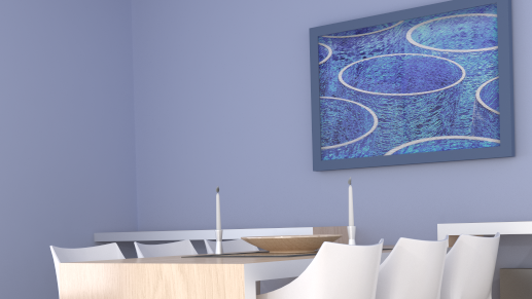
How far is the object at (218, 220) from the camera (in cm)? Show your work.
Edge pixels: (218, 188), (218, 254)
Actual size: about 33.6 cm
Apparent size = 254 - 188 = 66 px
Focal length: about 910 px
Distance = focal length * actual size / apparent size = 910 * 33.6 / 66 = 463.3 cm
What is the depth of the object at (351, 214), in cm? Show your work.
Edge pixels: (350, 180), (350, 245)
Actual size: about 29.4 cm
Apparent size = 245 - 180 = 65 px
Distance = focal length * actual size / apparent size = 910 * 29.4 / 65 = 411.6 cm
